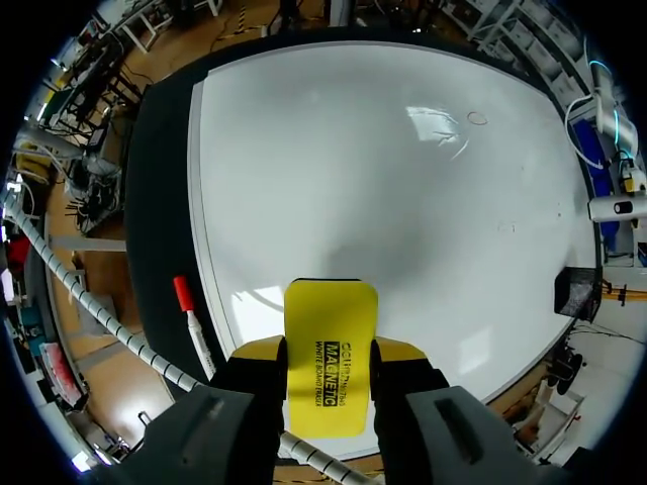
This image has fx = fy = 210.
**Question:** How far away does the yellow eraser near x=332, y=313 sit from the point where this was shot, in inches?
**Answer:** Around 4.0 inches.

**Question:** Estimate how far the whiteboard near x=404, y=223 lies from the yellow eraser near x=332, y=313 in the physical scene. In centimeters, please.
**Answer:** My estimate is 13.3 centimeters.

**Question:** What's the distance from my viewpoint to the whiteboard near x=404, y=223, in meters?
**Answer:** The camera is 0.198 meters from the whiteboard near x=404, y=223.

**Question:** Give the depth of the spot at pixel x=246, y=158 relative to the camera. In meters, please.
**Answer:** About 0.195 meters from the camera.

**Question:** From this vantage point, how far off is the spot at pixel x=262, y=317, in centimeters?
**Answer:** It's 19.0 centimeters away.

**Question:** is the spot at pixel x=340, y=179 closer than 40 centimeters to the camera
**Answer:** yes

